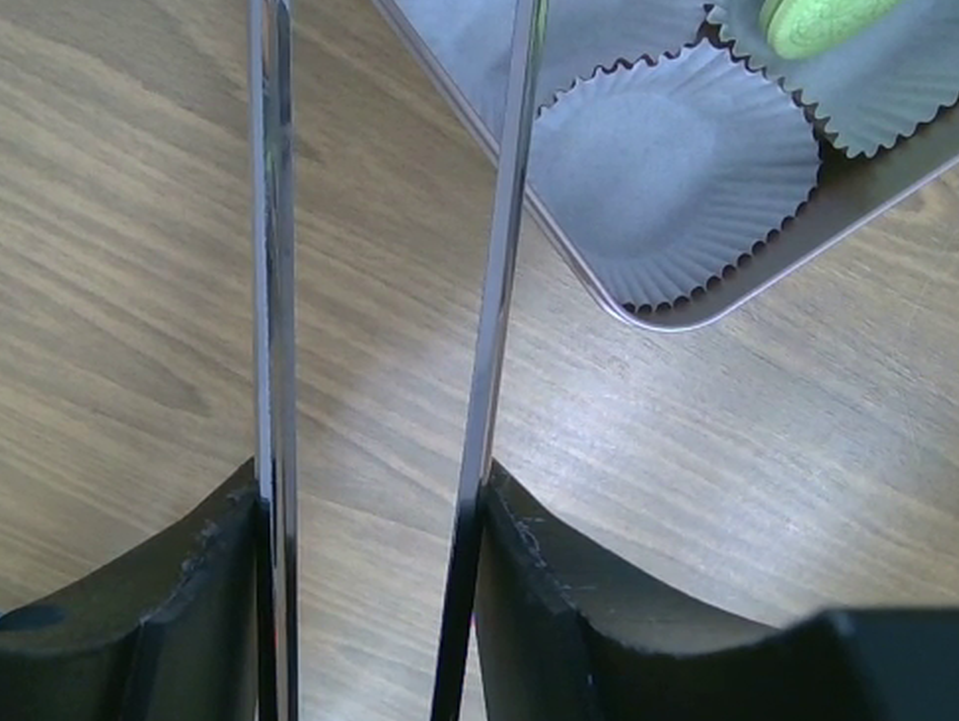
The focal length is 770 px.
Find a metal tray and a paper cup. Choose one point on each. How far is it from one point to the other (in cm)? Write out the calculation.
Metal tray: pixel (857, 188), depth ≈ 18.9 cm
Paper cup: pixel (669, 162), depth ≈ 21.9 cm
Offset in the image plane ≈ 3.8 cm
Depth offset = 21.9 - 18.9 = 3.0 cm
Total distance = sqrt(offset in the image plane^2 + depth offset^2) = sqrt(3.8^2 + 3.0^2) = 4.8 cm
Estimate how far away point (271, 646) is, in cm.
13.0
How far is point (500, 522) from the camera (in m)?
0.111
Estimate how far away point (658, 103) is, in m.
0.207
